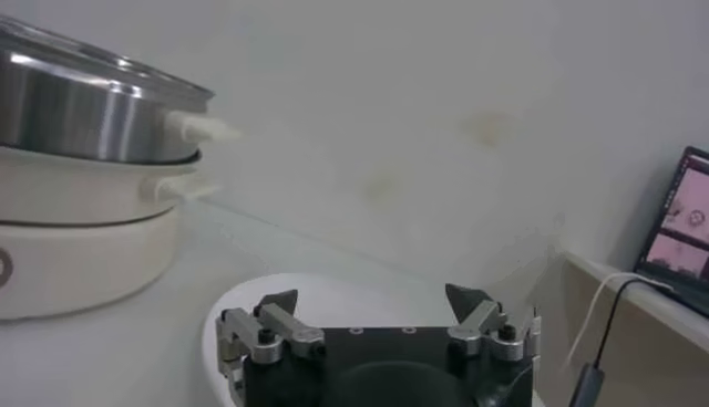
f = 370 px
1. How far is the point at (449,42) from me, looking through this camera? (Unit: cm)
66.2
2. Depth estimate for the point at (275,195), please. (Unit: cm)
73.0
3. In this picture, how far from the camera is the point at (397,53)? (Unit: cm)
66.9
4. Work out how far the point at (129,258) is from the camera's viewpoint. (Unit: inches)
13.6
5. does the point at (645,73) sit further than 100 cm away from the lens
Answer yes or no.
no
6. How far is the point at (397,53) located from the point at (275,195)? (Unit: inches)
13.9
